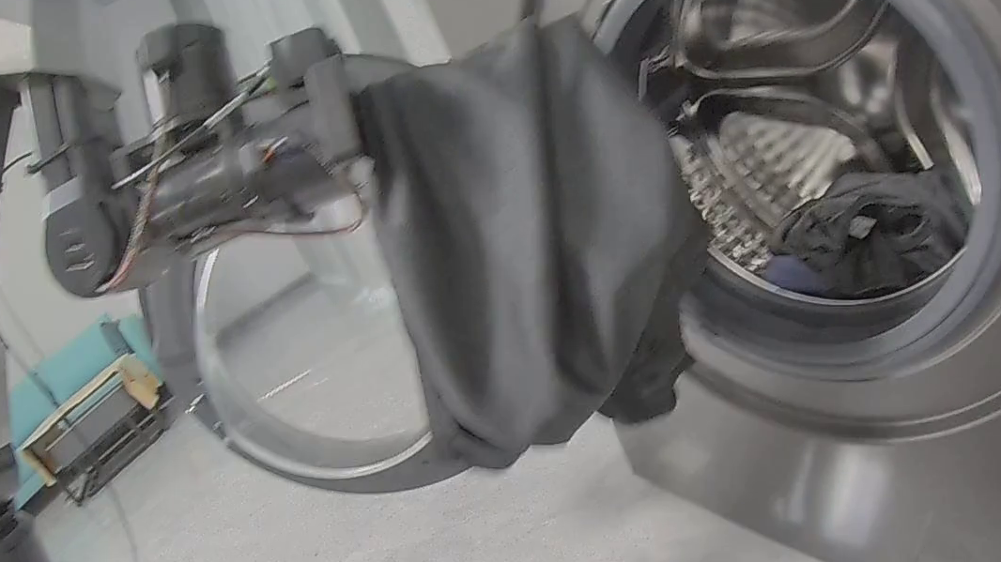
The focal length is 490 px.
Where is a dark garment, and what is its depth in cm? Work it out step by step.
Position in the image: (542, 235)
Endpoints: (391, 277), (688, 197)
Size in pixels = sqrt((688 - 391)**2 + (277 - 197)**2) = 308 px
Actual size ~ 14.5 cm
Depth = focal length * actual size / size in pixels = 490 * 14.5 / 308 = 23.1 cm
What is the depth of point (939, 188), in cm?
38.6
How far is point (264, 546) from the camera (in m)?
0.990
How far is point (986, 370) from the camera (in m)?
0.262
